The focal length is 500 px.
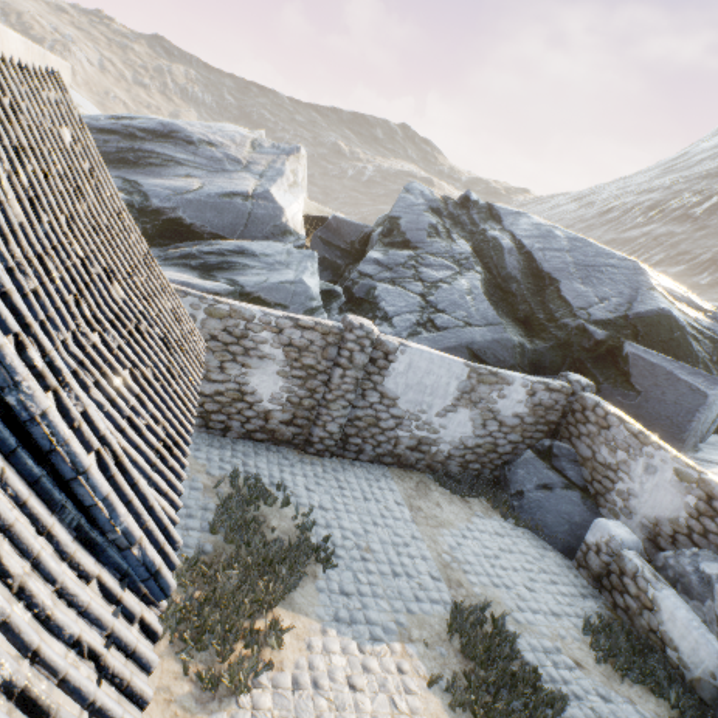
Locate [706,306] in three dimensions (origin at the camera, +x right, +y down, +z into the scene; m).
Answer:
(11.52, -1.83, 16.97)

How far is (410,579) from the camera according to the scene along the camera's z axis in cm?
874

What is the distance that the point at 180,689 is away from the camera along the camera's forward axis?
5.73m

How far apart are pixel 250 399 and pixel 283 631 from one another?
4.94 metres

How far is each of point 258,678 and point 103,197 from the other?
5.99m

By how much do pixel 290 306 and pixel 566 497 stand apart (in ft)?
27.9

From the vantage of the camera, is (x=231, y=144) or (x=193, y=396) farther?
(x=231, y=144)

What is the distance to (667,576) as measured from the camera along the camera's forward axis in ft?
31.7

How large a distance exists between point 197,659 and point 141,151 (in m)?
19.8

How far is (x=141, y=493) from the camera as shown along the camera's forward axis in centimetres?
323

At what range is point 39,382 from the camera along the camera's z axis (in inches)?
103

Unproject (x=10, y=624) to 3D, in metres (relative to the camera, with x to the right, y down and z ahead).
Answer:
(-1.41, 1.06, 2.01)

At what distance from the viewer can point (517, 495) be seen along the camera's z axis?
12.2 m

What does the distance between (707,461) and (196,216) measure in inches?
660

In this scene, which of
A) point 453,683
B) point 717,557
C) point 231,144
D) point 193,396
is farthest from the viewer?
point 231,144

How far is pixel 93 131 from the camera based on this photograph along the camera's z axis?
20.4 meters

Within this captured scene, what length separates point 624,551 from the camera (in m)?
10.1

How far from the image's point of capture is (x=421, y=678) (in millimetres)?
7011

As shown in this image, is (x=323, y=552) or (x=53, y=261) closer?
(x=53, y=261)

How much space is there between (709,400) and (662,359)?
4.81 ft

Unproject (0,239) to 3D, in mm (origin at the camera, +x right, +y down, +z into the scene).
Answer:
(-2350, -787, 3101)

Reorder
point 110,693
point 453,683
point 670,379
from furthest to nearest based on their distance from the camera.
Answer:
point 670,379 > point 453,683 > point 110,693

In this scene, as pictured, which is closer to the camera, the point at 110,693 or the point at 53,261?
the point at 110,693
